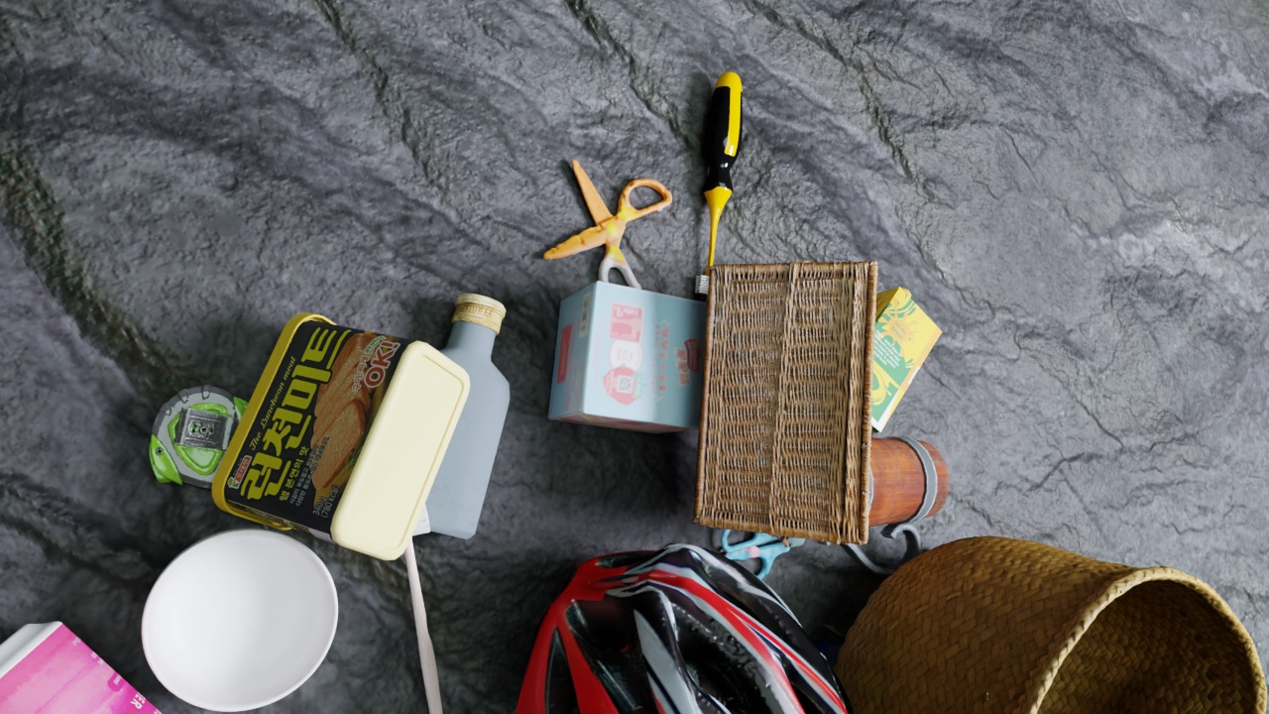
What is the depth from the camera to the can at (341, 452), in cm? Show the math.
Opposite edges: (393, 336), (316, 536)
Physical span across the view ~ 13.0 cm
Span in the image = sqrt((393 - 316)**2 + (536 - 336)**2) = 214 px
Focal length ~ 910 px
Depth = focal length * physical span / span in the image = 910 * 13.0 / 214 = 55.3 cm
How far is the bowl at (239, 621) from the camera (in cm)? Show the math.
Opposite edges: (141, 621), (338, 621)
Physical span across the view ~ 11.8 cm
Span in the image = 338 - 141 = 197 px
Depth = focal length * physical span / span in the image = 910 * 11.8 / 197 = 54.5 cm
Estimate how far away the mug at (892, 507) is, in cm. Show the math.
Opposite edges: (917, 441), (877, 574)
Physical span across the view ~ 11.3 cm
Span in the image = sqrt((917 - 877)**2 + (574 - 441)**2) = 139 px
Depth = focal length * physical span / span in the image = 910 * 11.3 / 139 = 74.0 cm
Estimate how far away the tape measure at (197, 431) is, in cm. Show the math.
Opposite edges: (212, 386), (168, 483)
Physical span across the view ~ 6.5 cm
Span in the image = sqrt((212 - 168)**2 + (483 - 386)**2) = 107 px
Depth = focal length * physical span / span in the image = 910 * 6.5 / 107 = 55.3 cm
